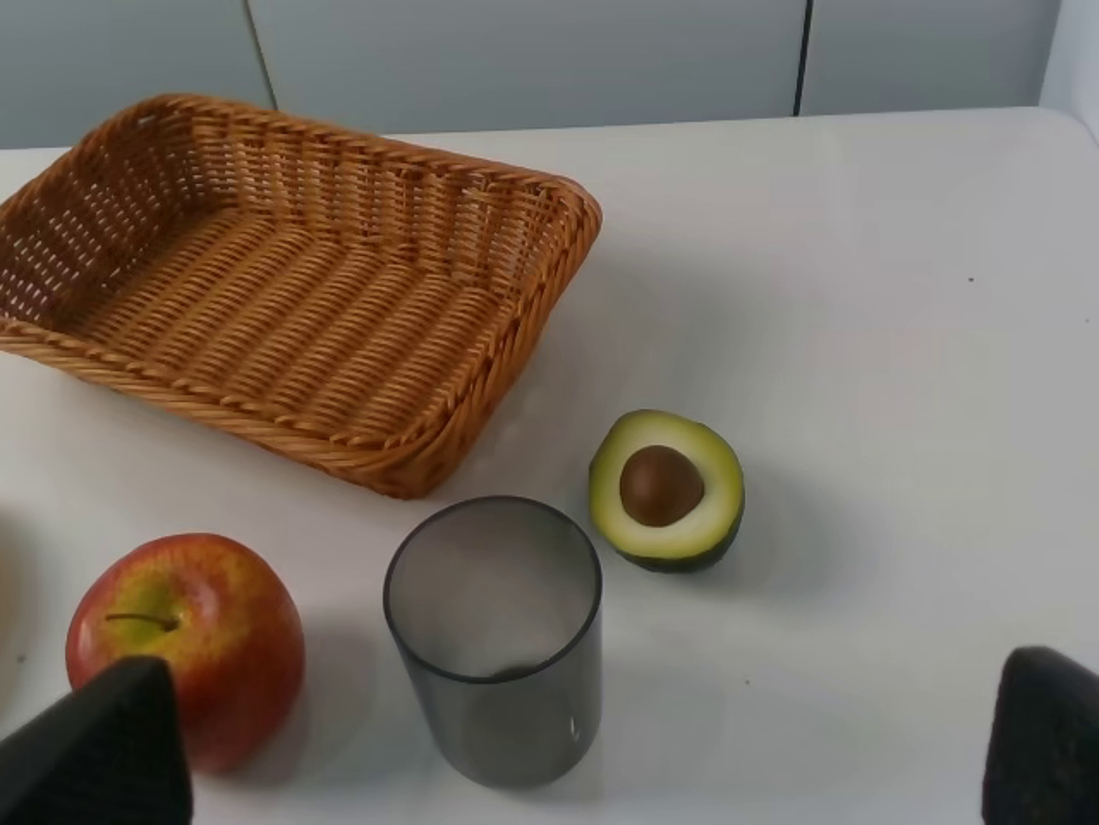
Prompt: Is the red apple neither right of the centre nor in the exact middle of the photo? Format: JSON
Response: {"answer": "yes"}

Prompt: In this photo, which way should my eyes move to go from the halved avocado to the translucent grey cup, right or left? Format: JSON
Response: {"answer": "left"}

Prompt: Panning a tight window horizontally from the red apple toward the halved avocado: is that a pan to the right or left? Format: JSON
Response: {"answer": "right"}

